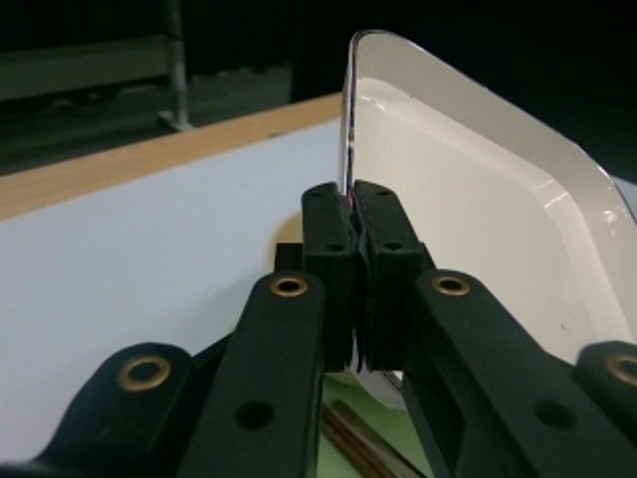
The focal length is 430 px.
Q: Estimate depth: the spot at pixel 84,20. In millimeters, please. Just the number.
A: 1521
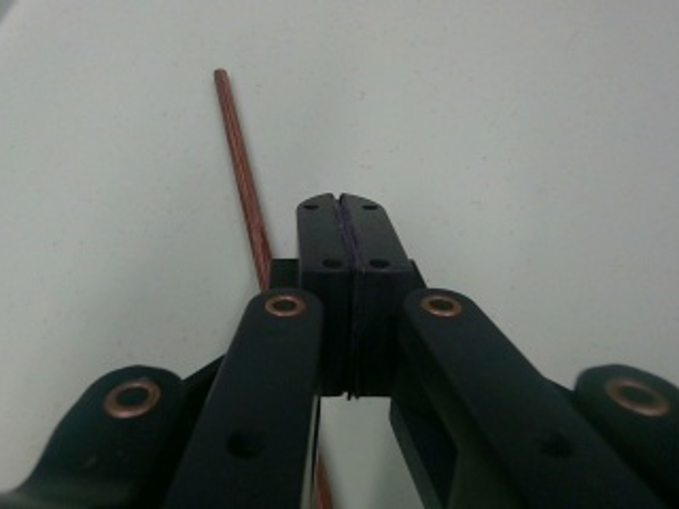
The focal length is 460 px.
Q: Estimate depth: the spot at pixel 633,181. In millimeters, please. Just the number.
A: 147
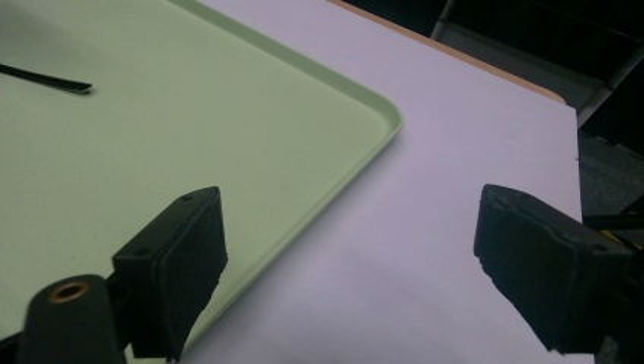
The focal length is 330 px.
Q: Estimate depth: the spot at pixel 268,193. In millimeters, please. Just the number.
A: 188
